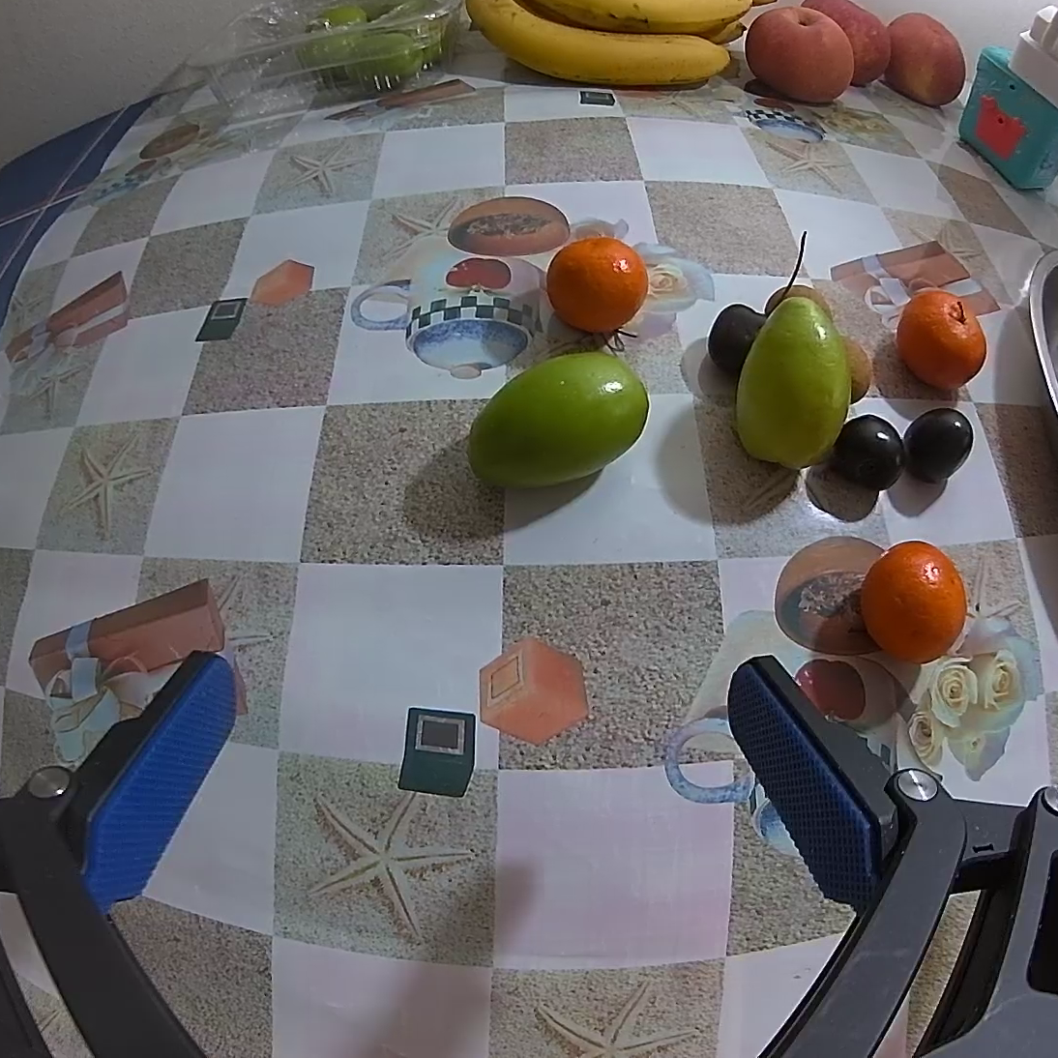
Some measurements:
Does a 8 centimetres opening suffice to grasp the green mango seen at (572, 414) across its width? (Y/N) Y
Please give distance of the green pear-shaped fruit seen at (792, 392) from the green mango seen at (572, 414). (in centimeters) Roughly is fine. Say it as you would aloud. Seven centimetres
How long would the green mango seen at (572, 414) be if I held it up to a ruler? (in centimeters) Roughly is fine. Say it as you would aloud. Six centimetres
